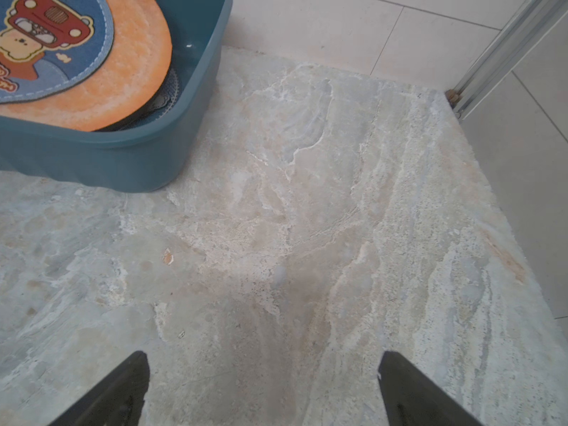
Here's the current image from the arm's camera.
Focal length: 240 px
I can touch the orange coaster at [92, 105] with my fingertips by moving 151 mm to the left, 80 mm up and 163 mm forward.
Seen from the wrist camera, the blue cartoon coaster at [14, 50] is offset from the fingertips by 217 mm to the left.
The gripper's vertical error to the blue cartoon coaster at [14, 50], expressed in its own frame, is 120 mm up.
